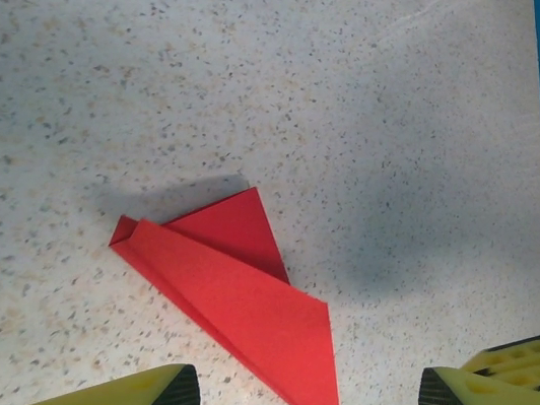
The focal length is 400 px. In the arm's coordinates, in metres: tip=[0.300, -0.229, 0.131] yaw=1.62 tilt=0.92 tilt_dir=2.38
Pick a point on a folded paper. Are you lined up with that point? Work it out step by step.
Folded paper: pixel (243, 300)
Where the gripper would land if lowered straight down: (130, 332)
Offset right in the image ≈ 0.044 m
Offset up in the image ≈ 0.014 m
Image right, in the arm's axes = (cos(yaw), sin(yaw)) = (cos(1.62), sin(1.62)) = (-0.049, 0.999)
Image up, in the arm's axes = (-sin(yaw), cos(yaw)) = (-0.999, -0.049)
Move = offset right × image right + offset up × image up = 0.044 × (-0.049, 0.999) + 0.014 × (-0.999, -0.049) = (-0.016, 0.043) m
New position = tip + move = (0.300, -0.229) + (-0.016, 0.043) = (0.284, -0.186) m
Length of the move = √((-0.016)² + 0.043²) = 0.046 m
Lined up (within 0.02 m)? 0.046 ≥ 0.02, so no
